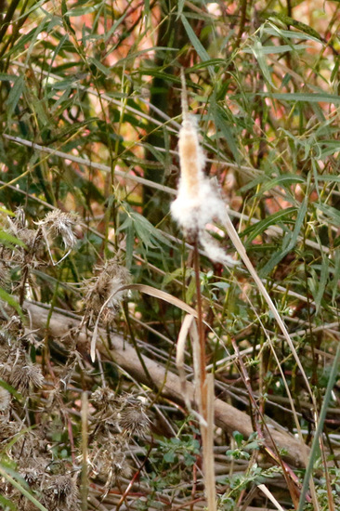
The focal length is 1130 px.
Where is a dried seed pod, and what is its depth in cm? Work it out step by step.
Position in the image: (106, 289)
Edge pixels: (97, 315), (117, 260)
Size in the image = √((117 - 97)² + (315 - 260)²) = 59 px
Physical size ≈ 6.0 cm
Distance from the camera = focal length · physical size / size in the image = 1130 · 6.0 / 59 = 114.9 cm
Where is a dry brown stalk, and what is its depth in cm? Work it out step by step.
Position in the image: (161, 379)
Edge pixels: (24, 304), (303, 457)
Size in the image = √((303 - 24)² + (457 - 304)²) = 318 px
Physical size ≈ 42.2 cm
Distance from the camera = focal length · physical size / size in the image = 1130 · 42.2 / 318 = 150.0 cm
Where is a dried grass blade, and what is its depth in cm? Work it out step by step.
Position in the image: (263, 293)
Edge pixels: (226, 211), (313, 400)
Size in the image = √((313 - 226)² + (400 - 211)²) = 208 px
Physical size ≈ 20.1 cm
Distance from the camera = focal length · physical size / size in the image = 1130 · 20.1 / 208 = 109.2 cm
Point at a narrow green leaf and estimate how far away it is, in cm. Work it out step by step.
Position in the image: (287, 239)
Edge pixels: (263, 276), (307, 198)
Size in the image = √((307 - 263)² + (276 - 198)²) = 90 px
Physical size ≈ 10.5 cm
Distance from the camera = focal length · physical size / size in the image = 1130 · 10.5 / 90 = 131.8 cm
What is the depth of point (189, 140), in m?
0.89
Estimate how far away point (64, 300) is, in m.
1.65
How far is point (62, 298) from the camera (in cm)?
167.6
